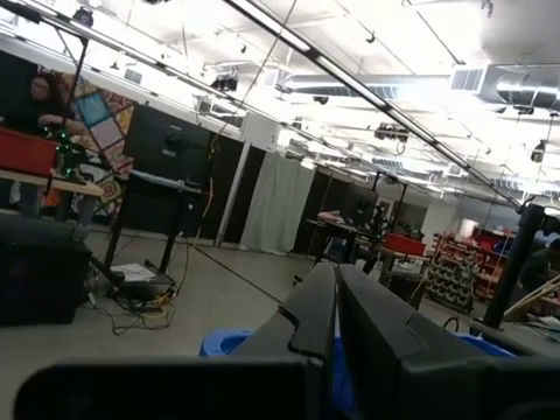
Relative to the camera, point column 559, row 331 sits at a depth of 4 feet.
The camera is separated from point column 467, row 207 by 19 feet.
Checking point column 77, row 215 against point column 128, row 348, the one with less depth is point column 128, row 348.
